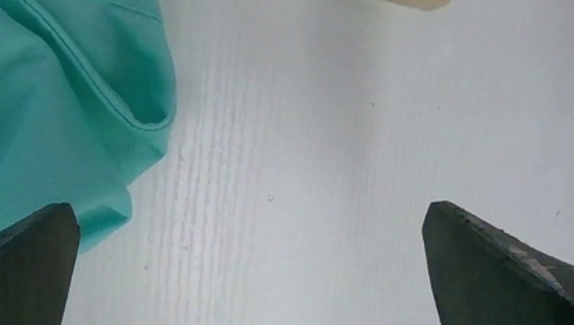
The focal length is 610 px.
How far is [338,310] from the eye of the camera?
28.4 centimetres

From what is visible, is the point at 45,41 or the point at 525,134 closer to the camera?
the point at 45,41

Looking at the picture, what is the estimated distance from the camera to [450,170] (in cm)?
29.0

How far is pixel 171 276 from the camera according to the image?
0.25 meters

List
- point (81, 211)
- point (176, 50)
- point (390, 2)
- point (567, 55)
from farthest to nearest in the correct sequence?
point (567, 55)
point (390, 2)
point (176, 50)
point (81, 211)

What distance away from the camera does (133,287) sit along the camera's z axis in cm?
24.1

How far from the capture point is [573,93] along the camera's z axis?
1.017 ft

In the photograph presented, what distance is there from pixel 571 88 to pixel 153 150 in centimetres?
21.3

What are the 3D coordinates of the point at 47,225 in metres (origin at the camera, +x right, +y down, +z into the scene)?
(-0.050, 0.013, 0.125)

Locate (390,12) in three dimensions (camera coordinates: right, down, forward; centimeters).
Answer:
(4.3, -6.4, 25.8)

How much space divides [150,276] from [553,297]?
0.591ft

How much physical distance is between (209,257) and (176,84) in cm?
8.0

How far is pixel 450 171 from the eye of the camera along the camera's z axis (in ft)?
0.95

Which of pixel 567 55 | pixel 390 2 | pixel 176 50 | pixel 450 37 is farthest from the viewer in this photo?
pixel 567 55

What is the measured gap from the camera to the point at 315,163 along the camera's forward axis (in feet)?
0.85

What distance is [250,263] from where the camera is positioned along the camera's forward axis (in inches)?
10.22

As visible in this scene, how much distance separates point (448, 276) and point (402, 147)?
146mm

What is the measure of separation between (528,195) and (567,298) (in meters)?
0.24

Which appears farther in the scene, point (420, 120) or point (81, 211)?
point (420, 120)

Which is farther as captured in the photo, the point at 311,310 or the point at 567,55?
the point at 567,55

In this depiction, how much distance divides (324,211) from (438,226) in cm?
12.9

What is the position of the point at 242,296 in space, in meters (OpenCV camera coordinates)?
(-0.019, 0.057, 0.261)

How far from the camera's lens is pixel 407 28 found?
0.26 meters
